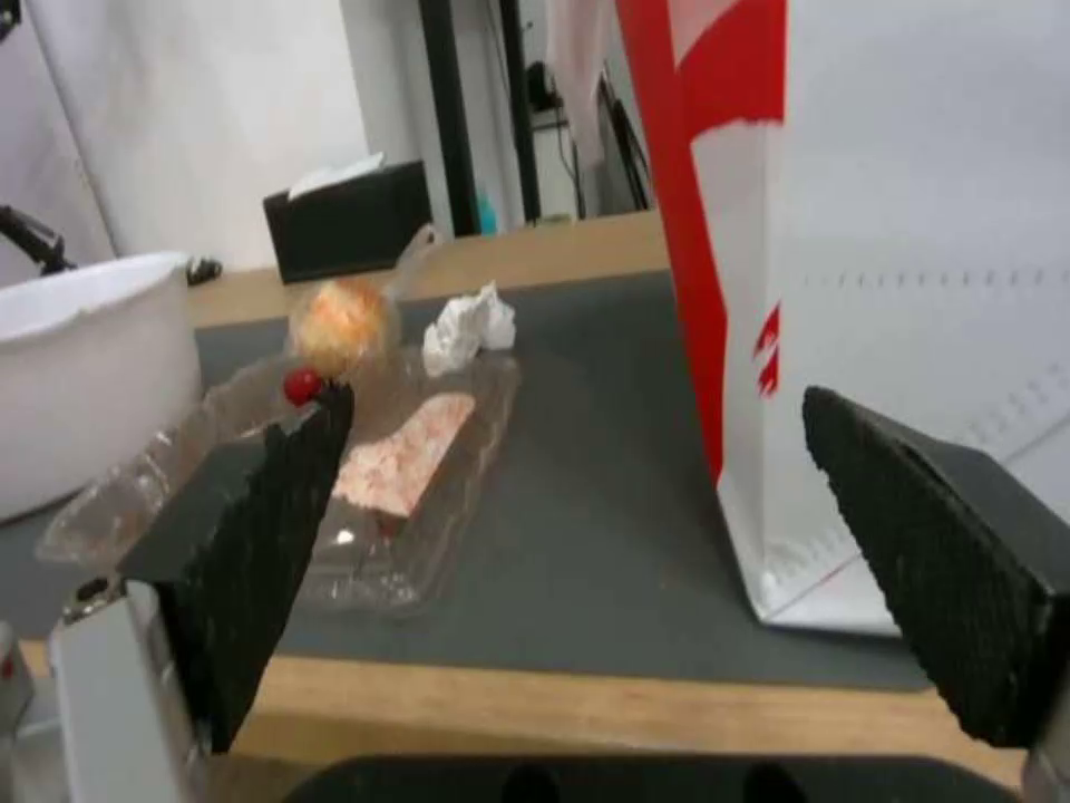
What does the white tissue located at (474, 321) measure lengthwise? 8.3 centimetres
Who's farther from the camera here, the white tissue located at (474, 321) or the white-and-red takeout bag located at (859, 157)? The white tissue
